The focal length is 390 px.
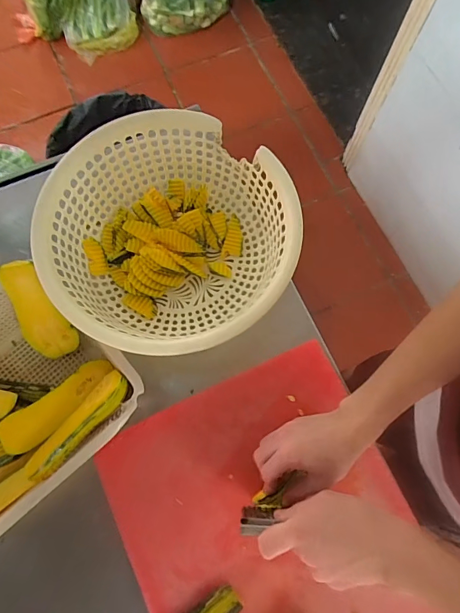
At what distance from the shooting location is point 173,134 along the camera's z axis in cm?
58.4

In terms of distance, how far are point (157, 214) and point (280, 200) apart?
0.212 meters

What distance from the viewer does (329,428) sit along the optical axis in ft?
1.447

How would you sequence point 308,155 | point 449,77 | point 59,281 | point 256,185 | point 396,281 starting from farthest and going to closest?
point 308,155, point 396,281, point 449,77, point 256,185, point 59,281

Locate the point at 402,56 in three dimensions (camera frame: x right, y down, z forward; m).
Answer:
(0.508, -0.735, 1.143)

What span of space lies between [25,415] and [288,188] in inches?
17.77

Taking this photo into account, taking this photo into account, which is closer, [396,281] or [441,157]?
[441,157]

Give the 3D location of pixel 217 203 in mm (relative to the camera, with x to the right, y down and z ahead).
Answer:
(-20, -172, 651)

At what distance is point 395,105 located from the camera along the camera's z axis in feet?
3.986

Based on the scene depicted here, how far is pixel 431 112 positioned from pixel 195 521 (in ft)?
4.038

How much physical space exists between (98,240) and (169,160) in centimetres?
17.4

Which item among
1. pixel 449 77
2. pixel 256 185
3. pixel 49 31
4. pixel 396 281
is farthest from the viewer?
pixel 49 31

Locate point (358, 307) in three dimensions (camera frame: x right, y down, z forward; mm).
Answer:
(508, 3, 1543)

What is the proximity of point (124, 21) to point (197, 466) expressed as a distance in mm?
2230

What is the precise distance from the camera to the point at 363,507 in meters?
0.380

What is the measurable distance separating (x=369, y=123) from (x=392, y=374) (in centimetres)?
125.1

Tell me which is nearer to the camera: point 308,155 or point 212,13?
point 308,155

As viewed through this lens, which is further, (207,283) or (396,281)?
(396,281)

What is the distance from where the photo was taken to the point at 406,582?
336mm

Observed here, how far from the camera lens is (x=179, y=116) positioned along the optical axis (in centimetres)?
55.9

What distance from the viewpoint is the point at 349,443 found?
42.7cm

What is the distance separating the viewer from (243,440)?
53.2cm

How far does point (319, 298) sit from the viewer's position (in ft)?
5.045
